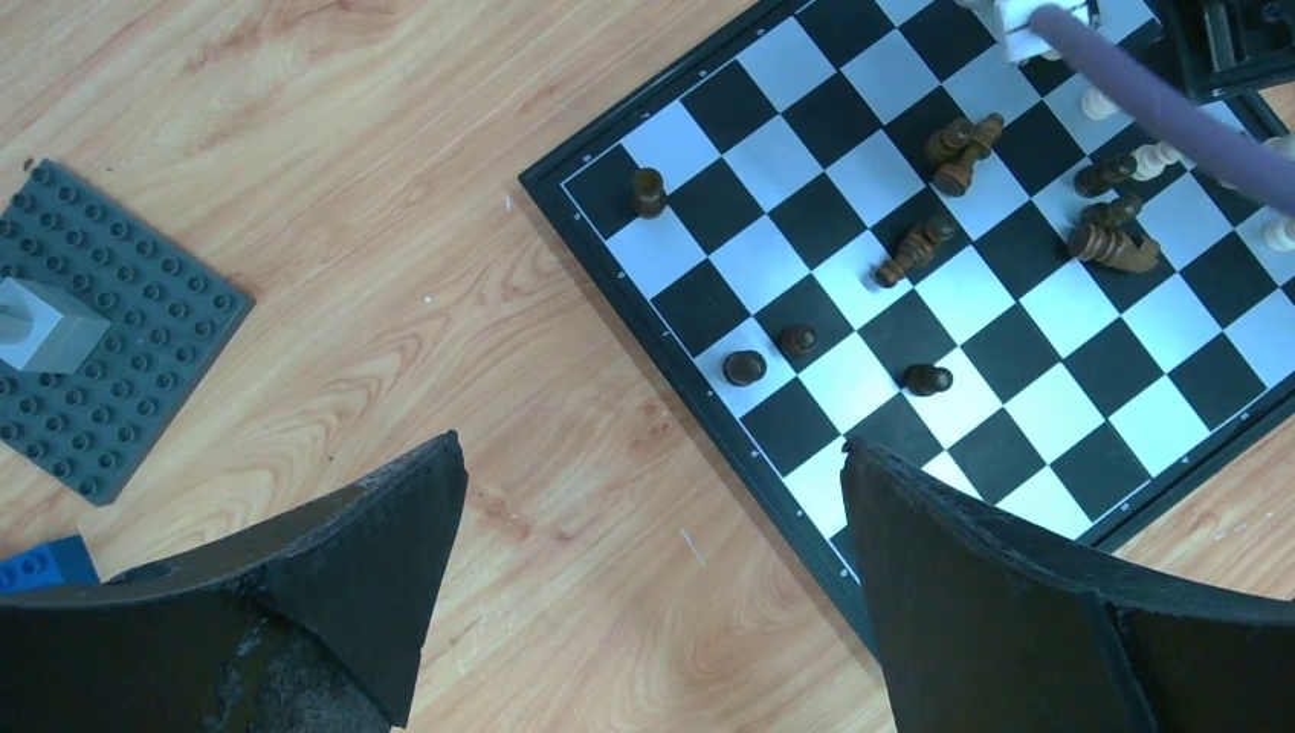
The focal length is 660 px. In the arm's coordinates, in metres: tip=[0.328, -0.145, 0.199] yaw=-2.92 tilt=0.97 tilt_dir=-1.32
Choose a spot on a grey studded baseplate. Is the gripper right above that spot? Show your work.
Grey studded baseplate: at (87, 419)
Where the gripper would land: (668, 437)
Gap right in the picture: about -0.292 m
Gap up in the picture: about 0.006 m
Picture right, in the arm's axes = (cos(yaw), sin(yaw)) = (cos(-2.92), sin(-2.92)) = (-0.976, -0.220)
Picture up, in the arm's axes = (-sin(yaw), cos(yaw)) = (0.220, -0.976)
Move = gap right * picture right + gap up * picture up = -0.292 * (-0.976, -0.220) + 0.006 * (0.220, -0.976) = (0.286, 0.058) m
Goal = tip + move = (0.328, -0.145) + (0.286, 0.058) = (0.614, -0.087) m
Length of the move = sqrt(0.286^2 + 0.058^2) = 0.292 m
Lined up (within 0.02 m)? 0.292 >= 0.02, so no
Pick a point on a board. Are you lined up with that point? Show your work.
Board: at (1121, 370)
Where the gripper would land: (668, 437)
Gap right in the picture: about 0.218 m
Gap up in the picture: about 0.035 m
Picture right, in the arm's axes = (cos(yaw), sin(yaw)) = (cos(-2.92), sin(-2.92)) = (-0.976, -0.220)
Picture up, in the arm's axes = (-sin(yaw), cos(yaw)) = (0.220, -0.976)
Move = gap right * picture right + gap up * picture up = 0.218 * (-0.976, -0.220) + 0.035 * (0.220, -0.976) = (-0.205, -0.082) m
Goal = tip + move = (0.328, -0.145) + (-0.205, -0.082) = (0.123, -0.227) m
Length of the move = sqrt((-0.205)^2 + (-0.082)^2) = 0.221 m
Lined up (within 0.02 m)? 0.221 >= 0.02, so no
